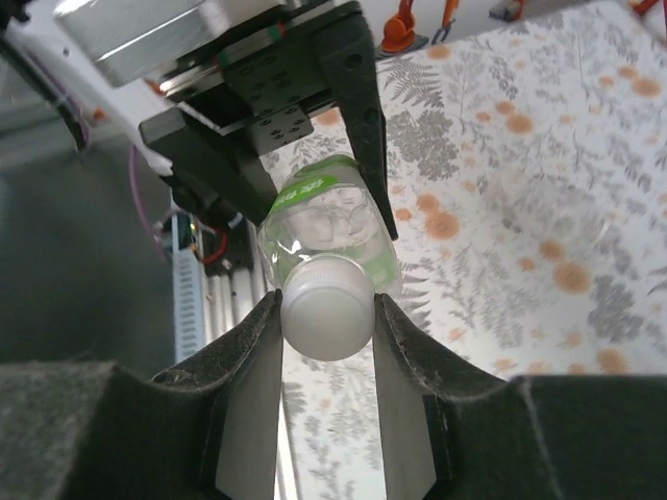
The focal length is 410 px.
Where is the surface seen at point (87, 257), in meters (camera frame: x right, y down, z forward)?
(-0.390, 0.015, 0.639)

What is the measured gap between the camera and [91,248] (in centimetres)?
64.5

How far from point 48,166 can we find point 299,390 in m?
0.642

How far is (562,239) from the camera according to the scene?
533 mm

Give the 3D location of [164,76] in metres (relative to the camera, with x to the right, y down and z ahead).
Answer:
(-0.072, -0.072, 0.171)

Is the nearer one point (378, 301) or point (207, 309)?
point (378, 301)

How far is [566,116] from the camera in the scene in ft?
2.058

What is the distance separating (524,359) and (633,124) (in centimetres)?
40.6

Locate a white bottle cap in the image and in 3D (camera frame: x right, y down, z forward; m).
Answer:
[325, 307], at (-0.003, 0.019, 0.132)

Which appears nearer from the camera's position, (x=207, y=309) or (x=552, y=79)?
(x=207, y=309)

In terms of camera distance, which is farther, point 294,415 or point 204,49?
point 294,415

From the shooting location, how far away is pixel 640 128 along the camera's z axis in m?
0.596

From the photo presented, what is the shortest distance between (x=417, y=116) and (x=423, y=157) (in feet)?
0.291

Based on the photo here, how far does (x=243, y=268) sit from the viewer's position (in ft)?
1.916

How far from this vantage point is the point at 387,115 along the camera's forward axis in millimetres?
685

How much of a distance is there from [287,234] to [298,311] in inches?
2.04

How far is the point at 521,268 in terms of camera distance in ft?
1.715

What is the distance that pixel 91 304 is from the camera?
0.596 m
